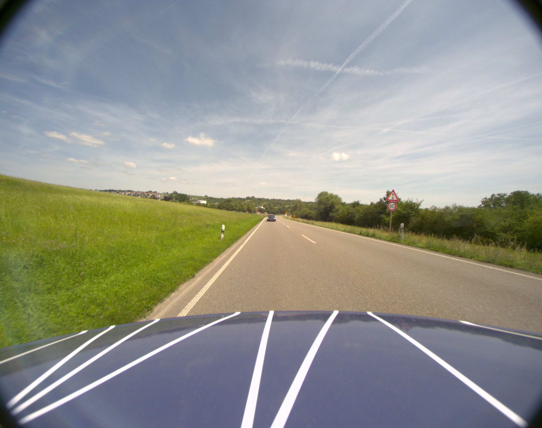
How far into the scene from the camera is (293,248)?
29.9 feet

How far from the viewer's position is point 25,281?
379 cm

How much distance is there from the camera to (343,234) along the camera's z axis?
15250mm

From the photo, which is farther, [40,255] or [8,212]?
[8,212]

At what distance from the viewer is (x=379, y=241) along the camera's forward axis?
11.1 meters

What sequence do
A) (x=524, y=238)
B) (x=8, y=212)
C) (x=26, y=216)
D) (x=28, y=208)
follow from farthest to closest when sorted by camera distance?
(x=524, y=238)
(x=28, y=208)
(x=26, y=216)
(x=8, y=212)

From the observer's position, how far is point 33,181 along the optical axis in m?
22.8

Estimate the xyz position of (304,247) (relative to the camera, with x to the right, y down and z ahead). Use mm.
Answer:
(1580, 1518, 9206)

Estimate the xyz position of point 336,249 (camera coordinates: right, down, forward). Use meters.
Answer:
(2.93, 1.51, 8.69)

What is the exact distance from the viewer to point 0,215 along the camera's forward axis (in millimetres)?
6430

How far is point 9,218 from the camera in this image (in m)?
6.92

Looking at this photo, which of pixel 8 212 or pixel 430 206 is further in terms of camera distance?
pixel 430 206

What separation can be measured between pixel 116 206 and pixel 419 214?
51819 mm

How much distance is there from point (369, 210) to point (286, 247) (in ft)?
178

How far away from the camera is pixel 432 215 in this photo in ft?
118

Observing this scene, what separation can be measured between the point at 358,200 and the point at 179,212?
64839 millimetres

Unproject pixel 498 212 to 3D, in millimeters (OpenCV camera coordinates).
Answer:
(34016, -507, 28607)

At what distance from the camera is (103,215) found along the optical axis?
34.9 feet

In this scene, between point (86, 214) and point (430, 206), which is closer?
point (86, 214)

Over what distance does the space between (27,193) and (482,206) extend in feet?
179

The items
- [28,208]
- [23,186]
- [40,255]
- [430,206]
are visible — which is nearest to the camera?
[40,255]

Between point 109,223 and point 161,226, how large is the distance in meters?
2.94

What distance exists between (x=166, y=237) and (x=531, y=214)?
140 ft
